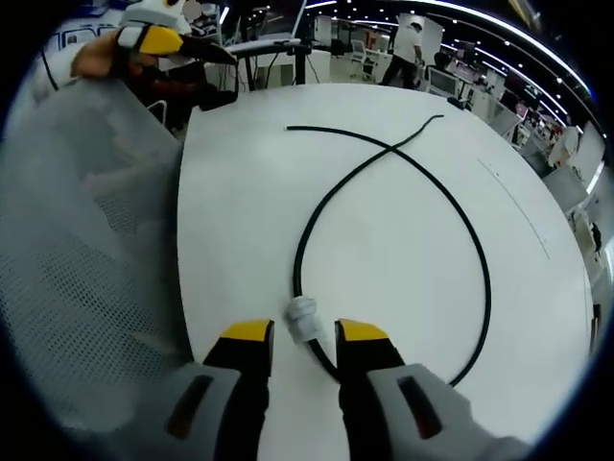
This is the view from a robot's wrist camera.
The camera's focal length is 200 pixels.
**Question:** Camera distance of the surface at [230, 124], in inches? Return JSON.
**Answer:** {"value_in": 12.8}

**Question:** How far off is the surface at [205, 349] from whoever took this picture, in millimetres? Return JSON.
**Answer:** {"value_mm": 124}

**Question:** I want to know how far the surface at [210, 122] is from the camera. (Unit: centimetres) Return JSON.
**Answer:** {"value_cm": 33.7}

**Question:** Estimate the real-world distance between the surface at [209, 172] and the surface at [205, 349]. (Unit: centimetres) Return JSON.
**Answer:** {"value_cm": 21.4}

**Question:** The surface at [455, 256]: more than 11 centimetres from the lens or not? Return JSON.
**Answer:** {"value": true}

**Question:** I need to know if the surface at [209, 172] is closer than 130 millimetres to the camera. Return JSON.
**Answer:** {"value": false}

